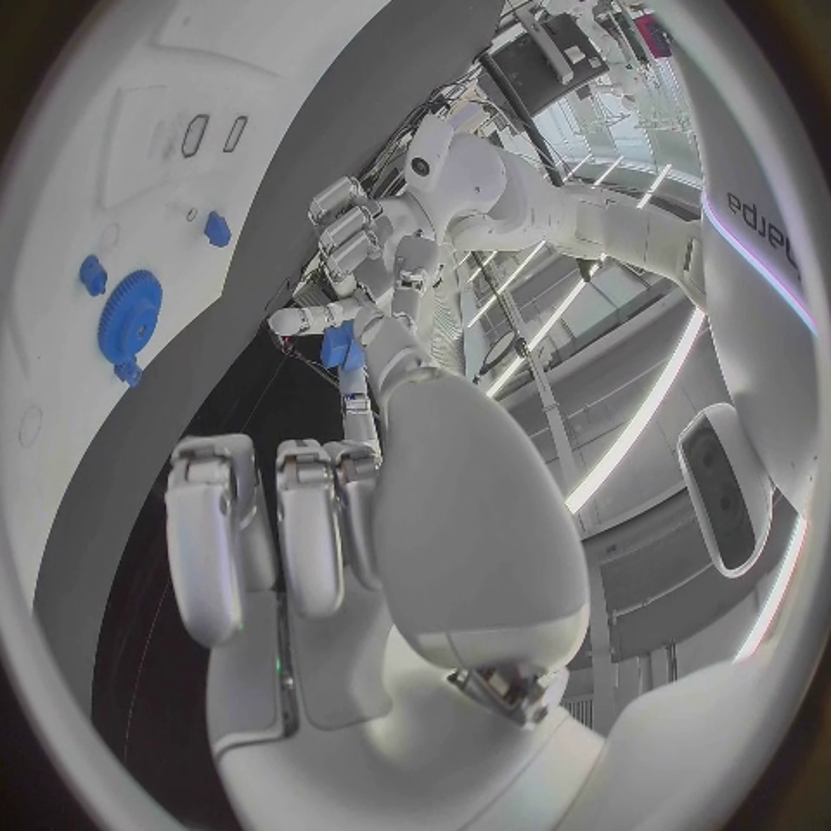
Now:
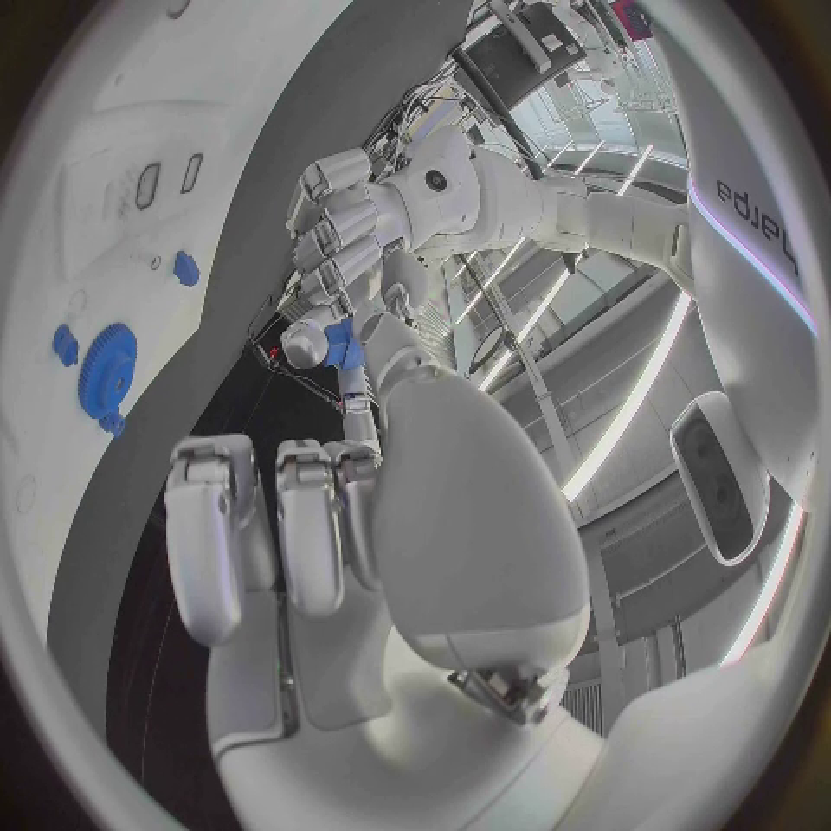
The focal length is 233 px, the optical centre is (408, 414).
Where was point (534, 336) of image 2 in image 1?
[544, 346]
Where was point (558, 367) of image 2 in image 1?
[567, 380]
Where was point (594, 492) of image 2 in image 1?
[597, 507]
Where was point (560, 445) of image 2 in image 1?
[564, 458]
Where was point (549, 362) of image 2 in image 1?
[558, 374]
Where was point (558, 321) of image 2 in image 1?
[569, 333]
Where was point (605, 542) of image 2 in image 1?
[605, 558]
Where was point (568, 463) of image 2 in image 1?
[572, 475]
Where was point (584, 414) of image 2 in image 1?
[590, 428]
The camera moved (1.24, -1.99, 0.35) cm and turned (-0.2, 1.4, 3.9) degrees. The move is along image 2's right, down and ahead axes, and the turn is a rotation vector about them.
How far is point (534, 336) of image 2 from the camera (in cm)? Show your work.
Match in image 1: (544, 346)
Lens distortion: too large to triangulate
Depth: about 340.5 cm
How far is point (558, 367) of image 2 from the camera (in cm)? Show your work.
Match in image 1: (567, 380)
Lens distortion: too large to triangulate
Depth: about 298.5 cm
